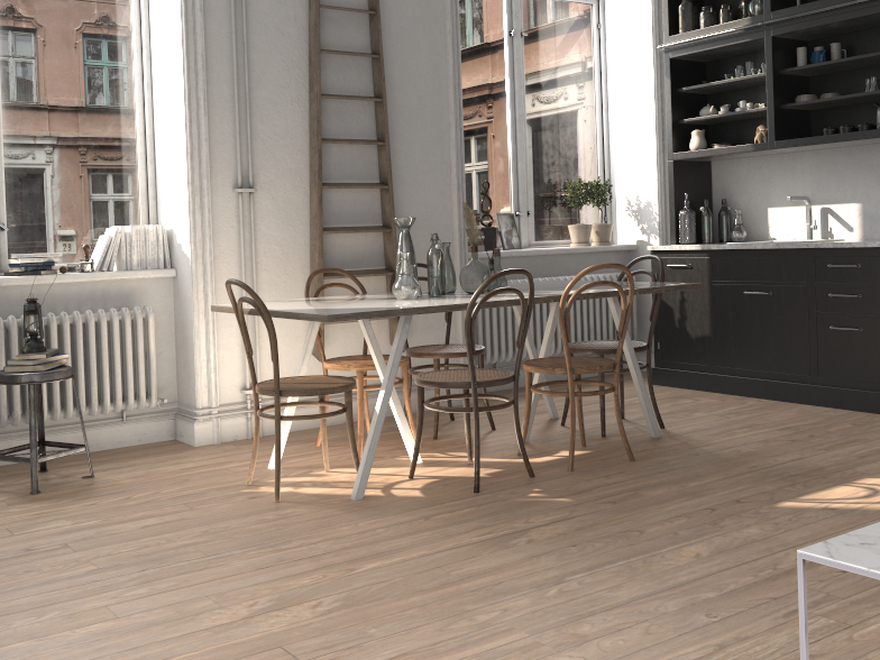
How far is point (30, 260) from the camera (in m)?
5.136
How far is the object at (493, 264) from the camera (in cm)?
501.4
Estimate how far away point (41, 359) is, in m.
4.622
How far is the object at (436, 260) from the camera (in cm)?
483.2
